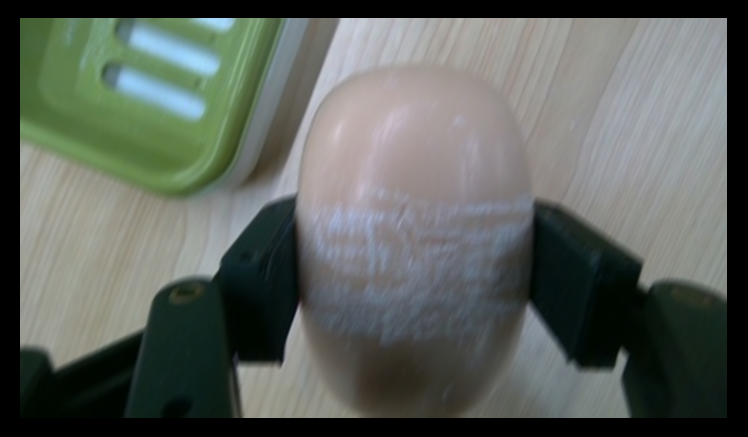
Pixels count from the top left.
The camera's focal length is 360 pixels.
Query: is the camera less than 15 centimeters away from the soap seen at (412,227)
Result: yes
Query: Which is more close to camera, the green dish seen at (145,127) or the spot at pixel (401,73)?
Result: the spot at pixel (401,73)
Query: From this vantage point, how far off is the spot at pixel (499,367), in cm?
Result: approximately 8 centimeters
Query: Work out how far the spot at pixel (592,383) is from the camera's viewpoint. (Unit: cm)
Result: approximately 15 centimeters
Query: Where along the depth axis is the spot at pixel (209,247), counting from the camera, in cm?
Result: approximately 15 centimeters
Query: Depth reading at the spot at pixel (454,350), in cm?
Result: approximately 7 centimeters
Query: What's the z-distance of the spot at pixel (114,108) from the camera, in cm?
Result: approximately 13 centimeters
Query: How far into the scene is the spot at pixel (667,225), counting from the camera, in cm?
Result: approximately 14 centimeters
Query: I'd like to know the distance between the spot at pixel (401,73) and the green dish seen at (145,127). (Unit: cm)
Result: approximately 11 centimeters
